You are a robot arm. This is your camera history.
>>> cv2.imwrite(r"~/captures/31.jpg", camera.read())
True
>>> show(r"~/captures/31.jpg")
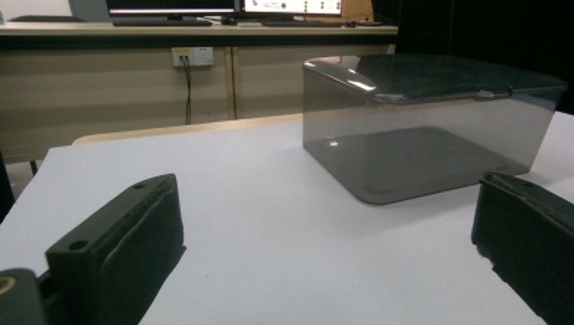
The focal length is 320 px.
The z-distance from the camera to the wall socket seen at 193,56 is 1380 millimetres.
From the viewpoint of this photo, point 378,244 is 240 millimetres away.
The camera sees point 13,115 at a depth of 1250 millimetres.
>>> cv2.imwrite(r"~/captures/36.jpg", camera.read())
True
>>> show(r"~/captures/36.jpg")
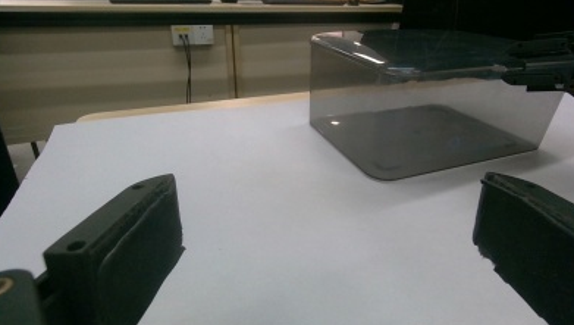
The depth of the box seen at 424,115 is 263 millimetres.
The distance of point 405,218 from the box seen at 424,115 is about 88 millimetres.
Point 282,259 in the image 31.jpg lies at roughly 226 millimetres from the camera.
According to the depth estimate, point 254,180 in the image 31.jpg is 326 millimetres from the camera.
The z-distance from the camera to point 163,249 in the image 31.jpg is 82 millimetres.
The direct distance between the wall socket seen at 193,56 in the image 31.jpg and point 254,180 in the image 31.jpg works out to 1213 millimetres.
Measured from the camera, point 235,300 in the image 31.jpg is 194 millimetres away.
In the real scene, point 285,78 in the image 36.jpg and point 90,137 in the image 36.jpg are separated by 1373 millimetres, point to point.
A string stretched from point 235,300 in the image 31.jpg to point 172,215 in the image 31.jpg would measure 129 millimetres.
